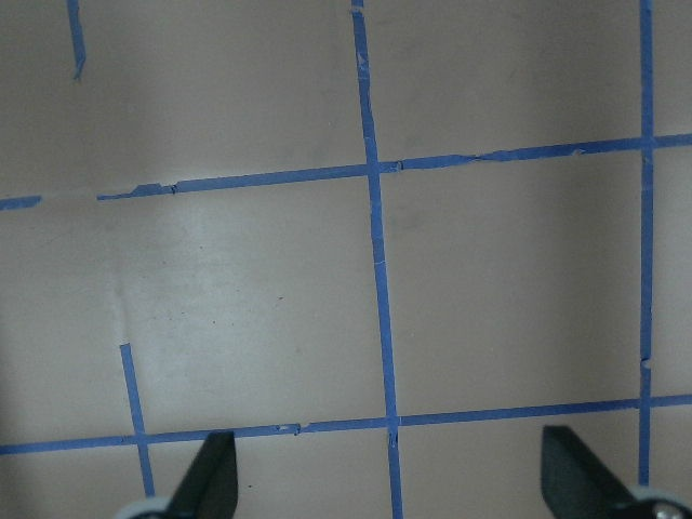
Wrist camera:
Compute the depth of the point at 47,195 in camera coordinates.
Along the camera's viewing axis, the point at 47,195 is 46.1 centimetres out.
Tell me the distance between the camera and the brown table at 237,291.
The brown table at 237,291 is at a depth of 47.2 centimetres.
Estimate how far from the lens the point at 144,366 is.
From the look of it, the point at 144,366 is 48.6 centimetres from the camera.
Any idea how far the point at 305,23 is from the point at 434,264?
The 3D distance between the point at 305,23 and the point at 434,264 comes to 24.0 centimetres.
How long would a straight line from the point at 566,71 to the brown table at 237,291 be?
The real-world distance between the point at 566,71 and the brown table at 237,291 is approximately 35.1 centimetres.
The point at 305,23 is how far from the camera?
The estimated depth of the point at 305,23 from the camera is 43.2 centimetres.
